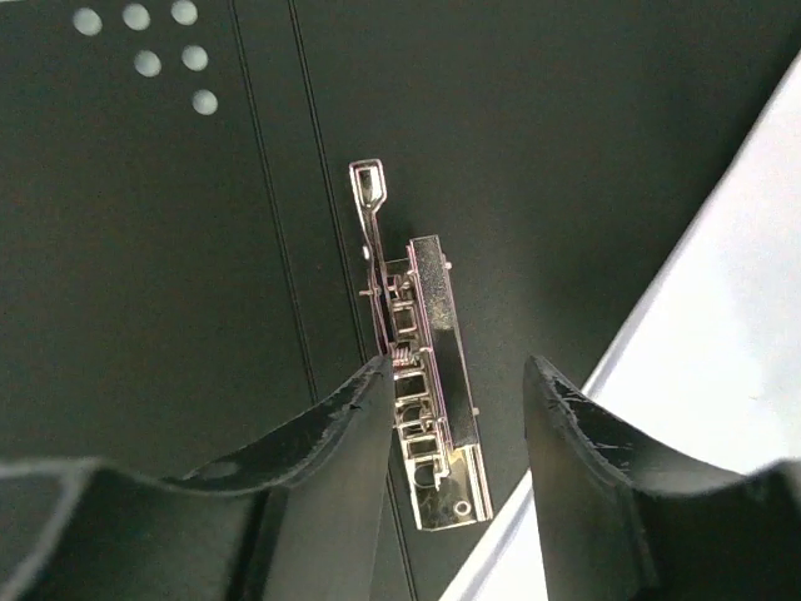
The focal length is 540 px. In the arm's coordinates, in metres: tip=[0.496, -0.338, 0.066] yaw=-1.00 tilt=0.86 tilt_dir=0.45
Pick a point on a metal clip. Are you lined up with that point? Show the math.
Metal clip: at (408, 291)
Spot straight below the gripper: (443, 355)
Error right in the picture ≈ -0.012 m
Error up in the picture ≈ 0.022 m
Picture right, in the arm's axes = (cos(yaw), sin(yaw)) = (cos(-1.00), sin(-1.00)) = (0.540, -0.841)
Picture up, in the arm's axes = (-sin(yaw), cos(yaw)) = (0.841, 0.540)
Move = error right * picture right + error up * picture up = -0.012 * (0.540, -0.841) + 0.022 * (0.841, 0.540) = (0.012, 0.022) m
New position = tip + move = (0.496, -0.338) + (0.012, 0.022) = (0.508, -0.316) m
Distance to move = sqrt(0.012^2 + 0.022^2) = 0.025 m
Lined up (within 0.02 m)? 0.025 >= 0.02, so no
